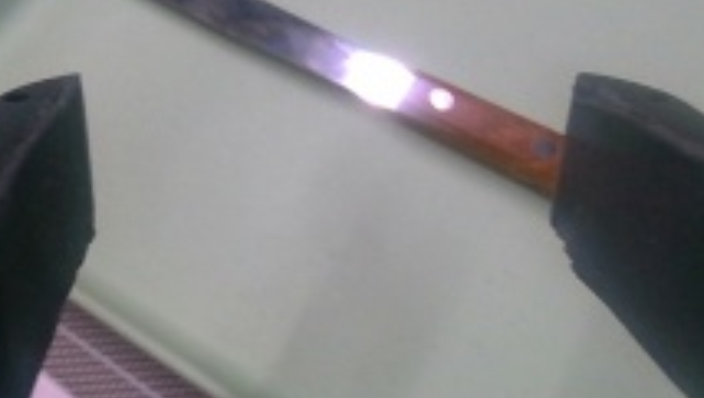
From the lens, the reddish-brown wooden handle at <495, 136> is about 17.8cm away.
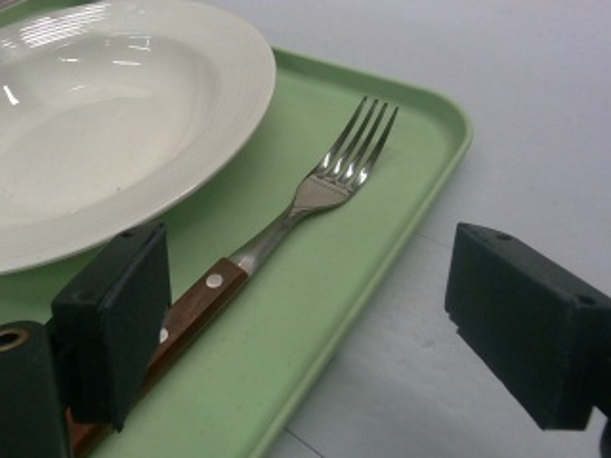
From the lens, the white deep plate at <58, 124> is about 23.0cm away.
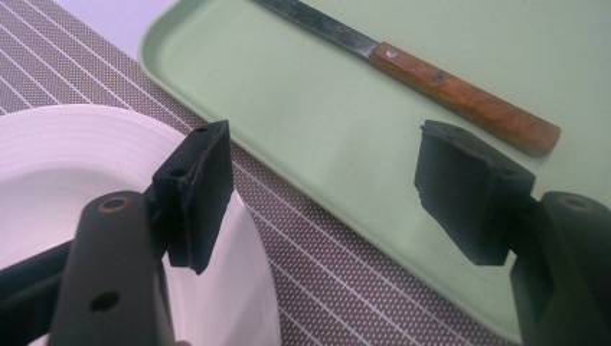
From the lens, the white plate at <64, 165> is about 14.3cm away.
